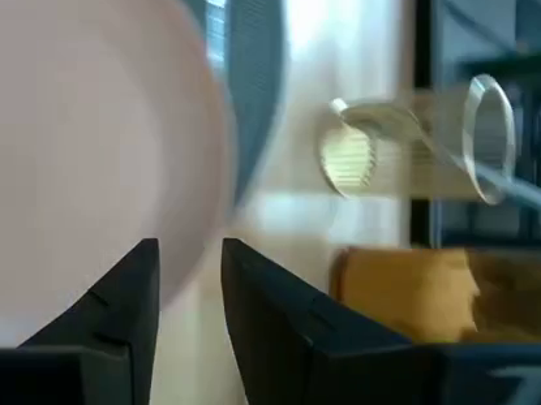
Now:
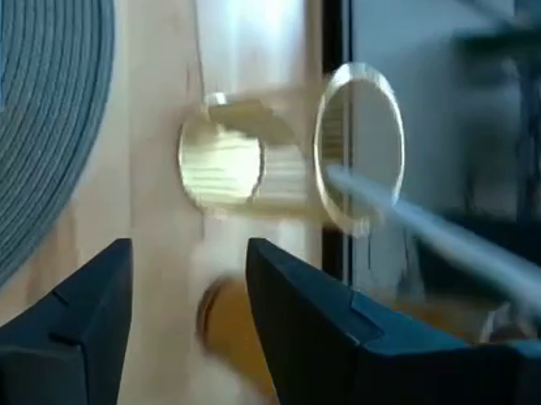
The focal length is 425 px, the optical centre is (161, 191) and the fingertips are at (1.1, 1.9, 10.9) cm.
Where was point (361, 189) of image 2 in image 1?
[480, 171]
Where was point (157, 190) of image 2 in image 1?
[305, 178]
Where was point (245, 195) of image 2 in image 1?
[364, 180]
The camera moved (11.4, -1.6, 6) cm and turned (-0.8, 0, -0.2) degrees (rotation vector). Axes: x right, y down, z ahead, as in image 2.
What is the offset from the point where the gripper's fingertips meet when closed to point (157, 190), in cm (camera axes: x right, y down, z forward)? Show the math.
In image 1: (305, 178)
Lens distortion: small
Without the rotation = (305, 178) rotated by (0.8, 0, 0.2) degrees = (305, 173)
Shift in x = 305 - 157 = 148 px
Pixels from centre = 305 - 161 = 144 px
Depth = (focal length * move right - pixels from centre * move ahead) / shift = (425 * 11.4 - 144 * 6) / 148 = (4845 - 864) / 148 = 3981 / 148 = 26.9 cm
Right of the camera = (x - centre x) * depth / focal length = (157 - 161) * 26.9 / 425 = -0.3 cm
Down from the camera = (y - centre y) * depth / focal length = (190 - 191) * 26.9 / 425 = -0.1 cm
Offset = (right, down, depth) - fingertips = (-0.3, -0.1, 26.9) - (1.1, 1.9, 10.9) = (-1.4, -2.0, 16.0) cm
Between the fingers? no
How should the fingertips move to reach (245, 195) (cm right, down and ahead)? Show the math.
In image 1: (364, 180)
Lens distortion: small
Without the rotation = (364, 180) rotated by (0.8, 0, 0.2) degrees = (364, 175)
Shift in x = 364 - 245 = 119 px
Pixels from centre = 364 - 161 = 203 px
Depth = (focal length * move right - pixels from centre * move ahead) / shift = (425 * 11.4 - 203 * 6) / 119 = (4845 - 1218) / 119 = 3627 / 119 = 30.5 cm
Right of the camera = (x - centre x) * depth / focal length = (245 - 161) * 30.5 / 425 = 6.0 cm
Down from the camera = (y - centre y) * depth / focal length = (195 - 191) * 30.5 / 425 = 0.3 cm
Offset = (right, down, depth) - fingertips = (6.0, 0.3, 30.5) - (1.1, 1.9, 10.9) = (4.9, -1.6, 19.6) cm
Between the fingers? no
